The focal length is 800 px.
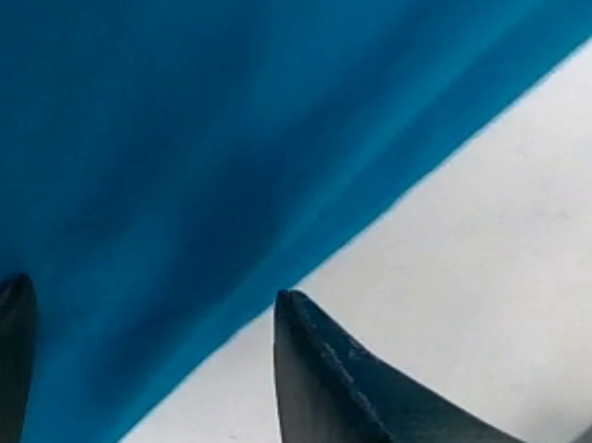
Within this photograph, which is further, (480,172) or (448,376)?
(448,376)

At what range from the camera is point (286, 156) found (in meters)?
0.158

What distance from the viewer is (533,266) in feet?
0.749

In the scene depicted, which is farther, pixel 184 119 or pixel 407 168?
pixel 407 168

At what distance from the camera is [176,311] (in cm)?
16.7

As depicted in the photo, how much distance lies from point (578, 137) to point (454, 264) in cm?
4.3

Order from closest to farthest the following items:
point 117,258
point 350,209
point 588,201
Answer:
point 117,258
point 350,209
point 588,201

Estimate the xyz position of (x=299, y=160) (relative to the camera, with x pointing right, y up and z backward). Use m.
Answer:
(0.000, 0.012, -0.159)

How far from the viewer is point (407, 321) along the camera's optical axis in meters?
0.215

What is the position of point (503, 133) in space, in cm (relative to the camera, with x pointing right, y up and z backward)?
(4.7, 2.0, -19.0)

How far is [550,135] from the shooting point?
19.9cm

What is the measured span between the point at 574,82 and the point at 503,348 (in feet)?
0.284

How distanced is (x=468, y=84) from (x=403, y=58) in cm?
2.1

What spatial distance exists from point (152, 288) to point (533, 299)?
0.123 metres

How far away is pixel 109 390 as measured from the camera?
0.171 metres

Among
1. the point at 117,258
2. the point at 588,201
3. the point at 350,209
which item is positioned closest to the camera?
the point at 117,258

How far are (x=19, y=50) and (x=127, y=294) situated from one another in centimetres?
5.7

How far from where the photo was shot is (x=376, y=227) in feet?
0.617

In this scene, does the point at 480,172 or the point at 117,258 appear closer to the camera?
the point at 117,258

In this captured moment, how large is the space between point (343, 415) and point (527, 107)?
120mm

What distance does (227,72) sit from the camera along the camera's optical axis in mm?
142

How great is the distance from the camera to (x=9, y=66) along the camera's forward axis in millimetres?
123

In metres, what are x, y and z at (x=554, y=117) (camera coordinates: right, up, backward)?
(0.059, 0.024, -0.195)
